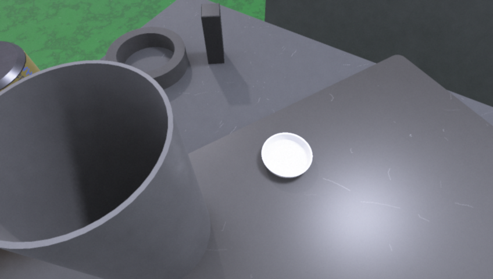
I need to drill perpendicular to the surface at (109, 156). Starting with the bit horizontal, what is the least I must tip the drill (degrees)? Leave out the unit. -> 0
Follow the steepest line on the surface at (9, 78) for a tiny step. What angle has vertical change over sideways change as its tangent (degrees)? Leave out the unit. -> 46
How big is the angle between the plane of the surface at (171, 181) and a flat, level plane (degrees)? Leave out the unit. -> 90
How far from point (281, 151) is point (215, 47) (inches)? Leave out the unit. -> 6.5
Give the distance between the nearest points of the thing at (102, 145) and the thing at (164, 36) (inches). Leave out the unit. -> 5.1
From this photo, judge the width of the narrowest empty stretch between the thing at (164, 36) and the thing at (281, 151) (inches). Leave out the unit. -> 6.0
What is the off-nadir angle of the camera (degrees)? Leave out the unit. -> 33
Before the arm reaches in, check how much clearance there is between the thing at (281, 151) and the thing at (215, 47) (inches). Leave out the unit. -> 5.6
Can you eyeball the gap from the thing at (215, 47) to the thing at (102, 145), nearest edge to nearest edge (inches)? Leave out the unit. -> 7.1
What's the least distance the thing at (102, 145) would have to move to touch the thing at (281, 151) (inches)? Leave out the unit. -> 2.8
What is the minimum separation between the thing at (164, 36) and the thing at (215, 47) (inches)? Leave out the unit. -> 1.1
